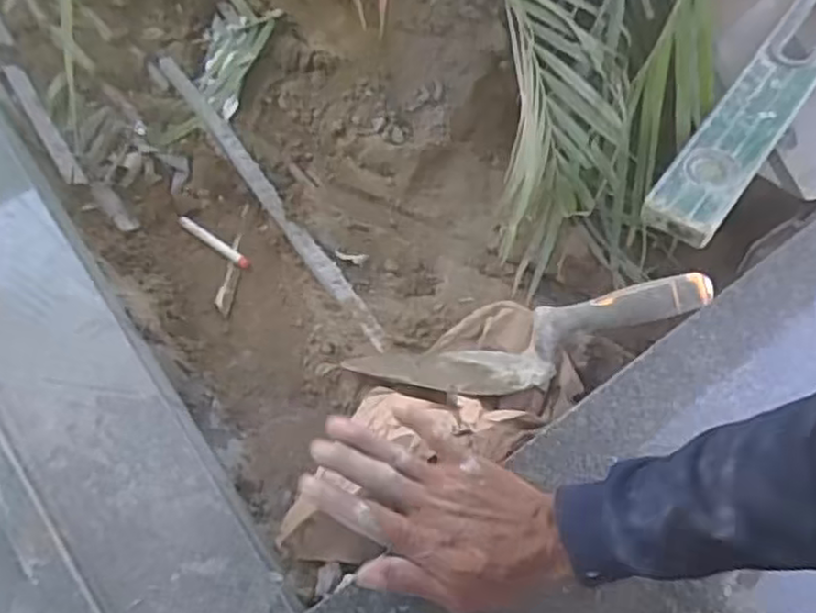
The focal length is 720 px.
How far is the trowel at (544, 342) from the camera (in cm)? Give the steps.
Endpoints: (363, 375), (710, 280)
Physical size ≈ 33.3 cm
Size in pixels = √((710 − 363)² + (375 − 280)²) = 360 px
Depth = focal length × physical size / size in pixels = 720 × 33.3 / 360 = 66.6 cm
